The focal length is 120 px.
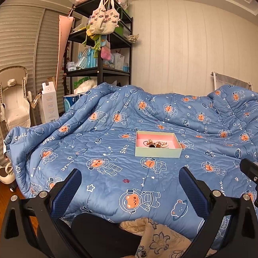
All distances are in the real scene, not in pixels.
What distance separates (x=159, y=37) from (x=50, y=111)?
5.252 feet

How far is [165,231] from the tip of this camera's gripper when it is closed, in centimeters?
19.7

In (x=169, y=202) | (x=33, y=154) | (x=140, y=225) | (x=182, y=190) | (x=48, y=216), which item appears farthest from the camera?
(x=33, y=154)

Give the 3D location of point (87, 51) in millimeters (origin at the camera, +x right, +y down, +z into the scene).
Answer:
(-407, -777, 980)

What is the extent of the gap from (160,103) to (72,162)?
0.684m

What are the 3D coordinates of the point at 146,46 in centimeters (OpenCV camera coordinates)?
(24.3, -116.7, 142.1)

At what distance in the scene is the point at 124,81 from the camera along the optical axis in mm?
1702

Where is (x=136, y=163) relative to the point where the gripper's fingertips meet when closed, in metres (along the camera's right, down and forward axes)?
(0.026, 0.093, 0.319)

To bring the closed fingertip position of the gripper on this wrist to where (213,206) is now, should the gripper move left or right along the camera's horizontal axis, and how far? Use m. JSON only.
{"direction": "right", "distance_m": 0.053}

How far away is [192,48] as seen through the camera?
119.1 centimetres

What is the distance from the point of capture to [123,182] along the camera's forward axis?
34.7 cm

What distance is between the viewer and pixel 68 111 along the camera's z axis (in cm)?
74.2

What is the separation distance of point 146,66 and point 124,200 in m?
1.666

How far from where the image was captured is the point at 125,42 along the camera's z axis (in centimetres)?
128.4

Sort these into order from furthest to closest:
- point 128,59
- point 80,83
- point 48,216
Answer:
point 80,83
point 128,59
point 48,216

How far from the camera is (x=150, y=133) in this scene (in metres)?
0.614

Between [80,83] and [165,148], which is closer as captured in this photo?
[165,148]

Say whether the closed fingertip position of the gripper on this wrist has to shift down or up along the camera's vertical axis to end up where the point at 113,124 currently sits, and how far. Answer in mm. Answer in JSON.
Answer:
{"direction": "up", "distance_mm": 69}

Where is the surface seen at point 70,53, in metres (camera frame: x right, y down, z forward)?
(-1.068, -1.392, 1.726)

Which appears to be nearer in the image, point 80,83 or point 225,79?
point 225,79

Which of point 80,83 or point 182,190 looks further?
point 80,83

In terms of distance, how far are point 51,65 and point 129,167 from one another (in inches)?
78.23

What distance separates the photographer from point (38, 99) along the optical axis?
2.246 ft

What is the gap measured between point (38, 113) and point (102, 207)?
1.567m

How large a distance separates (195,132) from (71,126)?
30.84 inches

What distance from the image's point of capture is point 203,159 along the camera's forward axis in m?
0.463

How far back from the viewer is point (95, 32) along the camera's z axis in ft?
2.366
